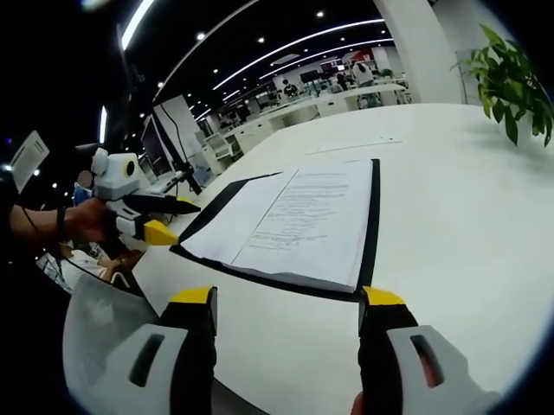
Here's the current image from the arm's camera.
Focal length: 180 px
Between the spot at [312, 208] and the spot at [201, 170], the lens is nearest to the spot at [312, 208].
Along the camera's viewing axis, the spot at [208, 147] is 3.229 m out.
The spot at [303, 60] has a depth from the camera of 4.470 m.
Ranking the spot at [230, 260] and the spot at [228, 337] by depth, the farther comes out as the spot at [230, 260].
The distance between the lens and the spot at [215, 248] is 0.328 m.
